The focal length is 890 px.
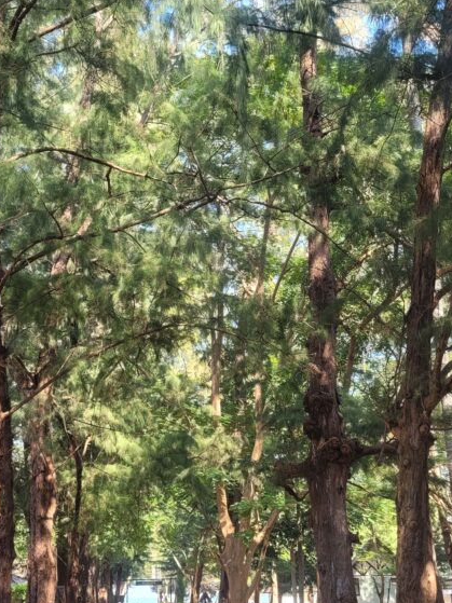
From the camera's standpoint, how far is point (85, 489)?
19.2 metres

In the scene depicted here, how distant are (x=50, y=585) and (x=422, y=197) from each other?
10.1 meters

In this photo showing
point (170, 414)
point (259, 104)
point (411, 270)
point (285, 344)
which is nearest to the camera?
point (411, 270)

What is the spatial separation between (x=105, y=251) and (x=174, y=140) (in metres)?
1.52

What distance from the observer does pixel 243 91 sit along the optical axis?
31.3 feet

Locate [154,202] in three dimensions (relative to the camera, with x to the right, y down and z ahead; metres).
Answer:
(-0.84, -1.16, 10.38)

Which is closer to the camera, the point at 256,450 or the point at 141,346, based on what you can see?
the point at 141,346

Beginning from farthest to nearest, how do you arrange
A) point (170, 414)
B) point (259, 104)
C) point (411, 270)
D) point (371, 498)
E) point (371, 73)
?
1. point (371, 498)
2. point (170, 414)
3. point (259, 104)
4. point (411, 270)
5. point (371, 73)

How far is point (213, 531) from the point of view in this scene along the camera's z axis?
32.1 meters

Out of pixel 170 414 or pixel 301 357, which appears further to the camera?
pixel 170 414

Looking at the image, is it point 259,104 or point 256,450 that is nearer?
point 259,104

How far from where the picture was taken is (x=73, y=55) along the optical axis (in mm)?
11082

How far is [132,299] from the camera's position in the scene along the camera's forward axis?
38.0ft

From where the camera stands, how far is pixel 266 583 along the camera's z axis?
54248 mm

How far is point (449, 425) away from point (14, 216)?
7.11 metres

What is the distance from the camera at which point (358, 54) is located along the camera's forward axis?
9391mm

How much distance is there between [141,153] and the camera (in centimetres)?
1010

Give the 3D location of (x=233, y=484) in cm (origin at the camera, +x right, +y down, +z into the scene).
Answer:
(20, 503, 2457)

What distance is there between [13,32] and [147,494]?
12833 millimetres

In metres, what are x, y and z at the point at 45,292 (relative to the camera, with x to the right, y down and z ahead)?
(-2.28, -0.11, 11.17)

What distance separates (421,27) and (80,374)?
8.86m

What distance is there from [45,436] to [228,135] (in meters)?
7.03

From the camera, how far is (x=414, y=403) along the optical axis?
10.2m
